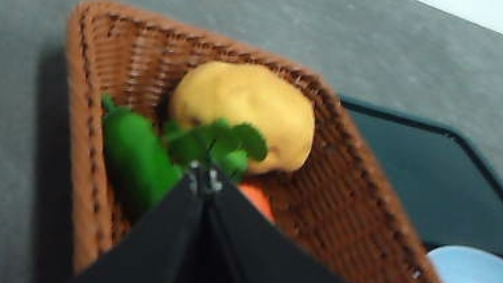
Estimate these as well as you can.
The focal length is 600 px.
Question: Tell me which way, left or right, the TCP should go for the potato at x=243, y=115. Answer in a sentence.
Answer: To center on the potato at x=243, y=115, the arm must translate right.

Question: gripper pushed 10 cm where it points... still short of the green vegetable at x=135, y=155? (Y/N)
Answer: Y

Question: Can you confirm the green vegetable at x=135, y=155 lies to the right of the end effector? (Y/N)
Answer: N

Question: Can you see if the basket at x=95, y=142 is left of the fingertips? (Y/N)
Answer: Y

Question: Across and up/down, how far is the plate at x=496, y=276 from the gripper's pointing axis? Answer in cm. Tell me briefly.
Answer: Move the gripper 20.6 cm right and 22.0 cm down.

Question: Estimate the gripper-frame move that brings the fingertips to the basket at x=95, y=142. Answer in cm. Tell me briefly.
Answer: Shift 5.0 cm left, 6.0 cm down and 13.4 cm forward.

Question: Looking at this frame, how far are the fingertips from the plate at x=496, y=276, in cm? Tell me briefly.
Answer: The plate at x=496, y=276 sits 38.2 cm from the gripper's fingertips.

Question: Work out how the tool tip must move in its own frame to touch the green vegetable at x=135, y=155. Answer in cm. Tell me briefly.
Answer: Shift 3.5 cm left, 7.8 cm down and 15.3 cm forward.

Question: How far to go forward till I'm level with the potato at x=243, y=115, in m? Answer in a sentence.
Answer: Looking down the gripper's axis, the fingertips are behind the potato at x=243, y=115 by 0.198 m.

